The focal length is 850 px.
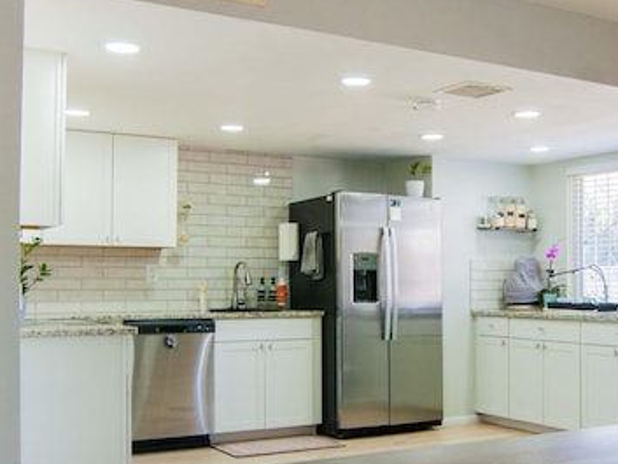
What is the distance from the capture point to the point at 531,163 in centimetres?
714

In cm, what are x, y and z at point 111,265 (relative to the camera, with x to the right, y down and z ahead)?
(-140, 24, 622)

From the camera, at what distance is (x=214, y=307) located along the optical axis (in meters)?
6.54

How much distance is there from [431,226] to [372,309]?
2.70 ft

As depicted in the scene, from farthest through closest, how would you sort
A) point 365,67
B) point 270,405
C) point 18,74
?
point 270,405
point 365,67
point 18,74

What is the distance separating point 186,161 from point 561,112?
2.84m

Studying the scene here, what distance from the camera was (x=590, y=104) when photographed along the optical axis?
4.77 metres

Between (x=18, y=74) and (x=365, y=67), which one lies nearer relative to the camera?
(x=18, y=74)

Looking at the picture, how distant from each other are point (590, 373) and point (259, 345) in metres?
2.30

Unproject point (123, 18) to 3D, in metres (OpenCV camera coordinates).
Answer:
(-0.71, -0.82, 3.41)

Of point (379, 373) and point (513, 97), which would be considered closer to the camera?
point (513, 97)

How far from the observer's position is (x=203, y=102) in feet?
16.1

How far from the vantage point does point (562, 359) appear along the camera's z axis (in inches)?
231

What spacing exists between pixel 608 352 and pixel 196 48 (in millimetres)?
3399

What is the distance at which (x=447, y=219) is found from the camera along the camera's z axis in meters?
6.73

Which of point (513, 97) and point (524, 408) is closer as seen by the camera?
point (513, 97)

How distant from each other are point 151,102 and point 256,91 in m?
0.68

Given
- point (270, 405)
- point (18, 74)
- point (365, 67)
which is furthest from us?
point (270, 405)

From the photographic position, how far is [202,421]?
5.77 metres

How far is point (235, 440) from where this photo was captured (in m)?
5.97

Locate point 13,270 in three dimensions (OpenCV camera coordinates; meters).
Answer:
(-0.98, 0.13, 2.92)

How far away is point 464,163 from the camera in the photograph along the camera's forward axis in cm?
688

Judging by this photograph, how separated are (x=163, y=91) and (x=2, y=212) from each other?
192 centimetres
